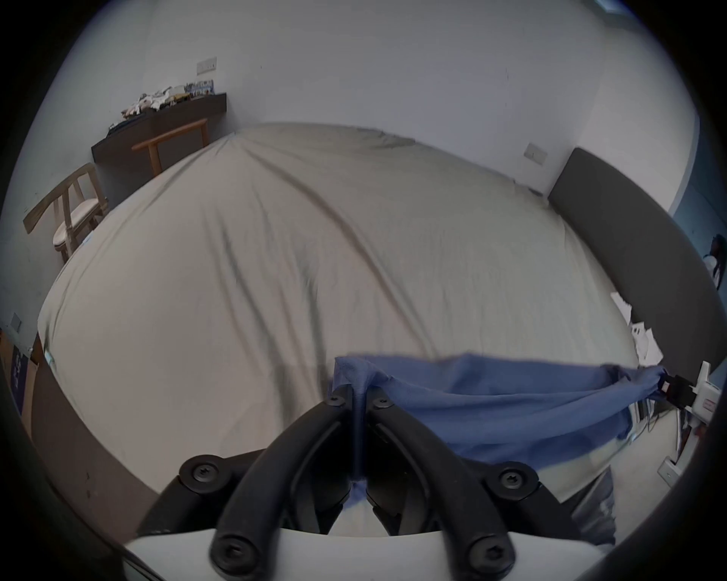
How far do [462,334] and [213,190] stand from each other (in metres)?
0.580

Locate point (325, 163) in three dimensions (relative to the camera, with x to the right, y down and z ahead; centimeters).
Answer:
(-11.1, -37.1, 54.9)

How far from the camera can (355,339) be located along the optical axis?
0.771 ft

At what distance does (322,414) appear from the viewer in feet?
0.253

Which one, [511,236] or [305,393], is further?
[511,236]

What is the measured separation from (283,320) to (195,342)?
0.111 metres

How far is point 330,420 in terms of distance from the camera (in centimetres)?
7.4

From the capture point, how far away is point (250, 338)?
212 mm

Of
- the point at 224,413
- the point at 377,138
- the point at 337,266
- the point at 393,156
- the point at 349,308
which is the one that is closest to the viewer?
the point at 224,413

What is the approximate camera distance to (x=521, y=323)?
0.297 metres

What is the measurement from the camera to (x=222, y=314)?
0.220m

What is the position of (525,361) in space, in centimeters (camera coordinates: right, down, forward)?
(23.4, 10.2, 24.6)

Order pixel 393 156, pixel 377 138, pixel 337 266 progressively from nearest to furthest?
pixel 337 266
pixel 393 156
pixel 377 138

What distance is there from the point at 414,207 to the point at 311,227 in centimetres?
24.9

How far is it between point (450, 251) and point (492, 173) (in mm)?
1068

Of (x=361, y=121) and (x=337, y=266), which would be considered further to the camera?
(x=361, y=121)

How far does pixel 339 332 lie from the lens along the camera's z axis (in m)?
0.237

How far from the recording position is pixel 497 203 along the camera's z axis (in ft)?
2.096

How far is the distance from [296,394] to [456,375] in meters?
0.170

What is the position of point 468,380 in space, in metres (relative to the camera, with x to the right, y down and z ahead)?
(0.117, 0.100, 0.212)

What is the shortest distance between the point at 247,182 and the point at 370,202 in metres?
0.300

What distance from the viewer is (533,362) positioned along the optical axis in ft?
0.809

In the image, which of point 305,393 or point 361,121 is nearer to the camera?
point 305,393
